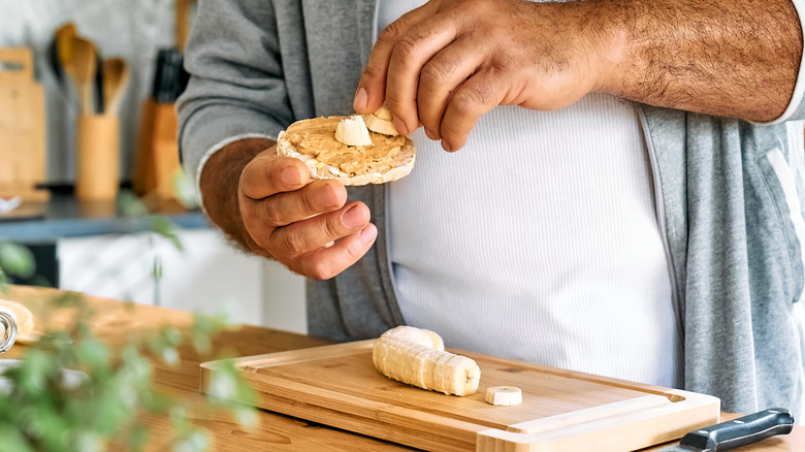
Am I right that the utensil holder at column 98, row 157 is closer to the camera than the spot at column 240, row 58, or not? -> No.
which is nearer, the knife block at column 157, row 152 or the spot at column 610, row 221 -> For the knife block at column 157, row 152 versus the spot at column 610, row 221, closer to the camera is the spot at column 610, row 221.
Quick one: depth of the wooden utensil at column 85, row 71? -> The wooden utensil at column 85, row 71 lies at roughly 248.3 cm from the camera.
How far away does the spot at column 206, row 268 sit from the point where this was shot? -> The spot at column 206, row 268 has a depth from the camera of 240.9 cm.
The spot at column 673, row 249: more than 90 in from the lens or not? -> No.
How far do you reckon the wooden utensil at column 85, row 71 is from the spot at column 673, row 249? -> The wooden utensil at column 85, row 71 and the spot at column 673, row 249 are 141.3 cm apart.
